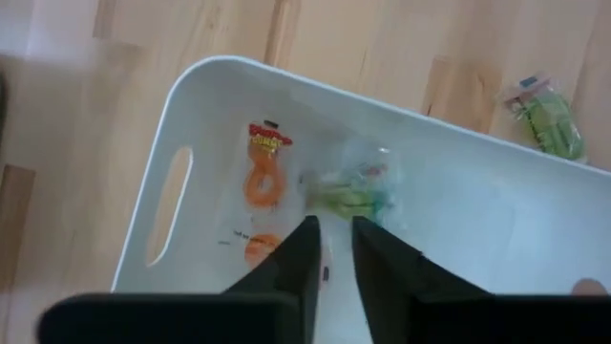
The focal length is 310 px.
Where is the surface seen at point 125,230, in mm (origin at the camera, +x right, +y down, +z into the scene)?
(-122, 37, 206)

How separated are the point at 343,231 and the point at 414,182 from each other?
5.3 centimetres

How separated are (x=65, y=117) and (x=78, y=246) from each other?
0.09m

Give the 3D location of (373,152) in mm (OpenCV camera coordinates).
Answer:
(40, -14, 191)

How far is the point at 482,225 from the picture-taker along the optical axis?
0.620 ft

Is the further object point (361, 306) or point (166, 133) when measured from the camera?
point (361, 306)

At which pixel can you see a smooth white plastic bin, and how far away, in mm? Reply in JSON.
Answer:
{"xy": [458, 191], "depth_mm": 189}

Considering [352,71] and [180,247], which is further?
[352,71]

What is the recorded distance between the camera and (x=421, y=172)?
0.19 meters

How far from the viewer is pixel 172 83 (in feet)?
0.66

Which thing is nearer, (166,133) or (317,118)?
(166,133)

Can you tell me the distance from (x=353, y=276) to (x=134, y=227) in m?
0.13

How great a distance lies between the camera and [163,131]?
11.9 cm

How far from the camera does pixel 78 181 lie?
0.676 ft

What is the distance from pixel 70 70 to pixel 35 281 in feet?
0.48

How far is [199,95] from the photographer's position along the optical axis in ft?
0.42

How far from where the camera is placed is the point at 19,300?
21.2 centimetres

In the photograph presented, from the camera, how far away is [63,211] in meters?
0.21
